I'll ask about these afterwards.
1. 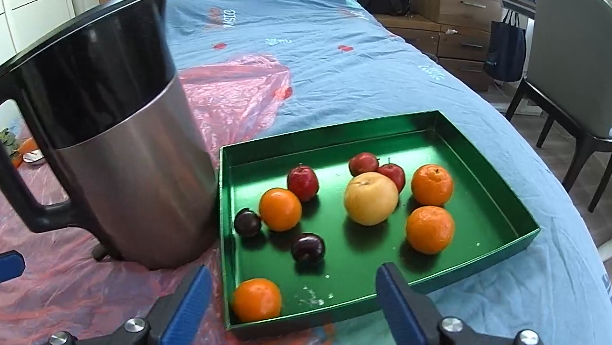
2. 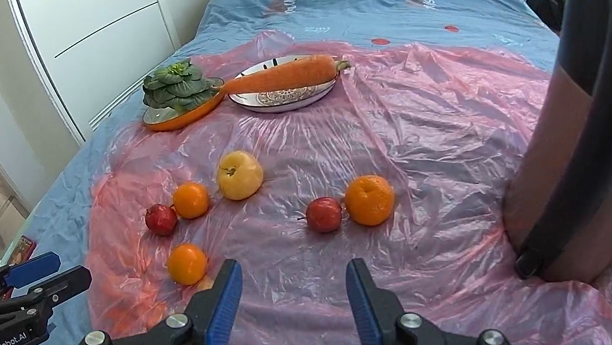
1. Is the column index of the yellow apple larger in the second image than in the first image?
no
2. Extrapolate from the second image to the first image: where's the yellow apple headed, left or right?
right
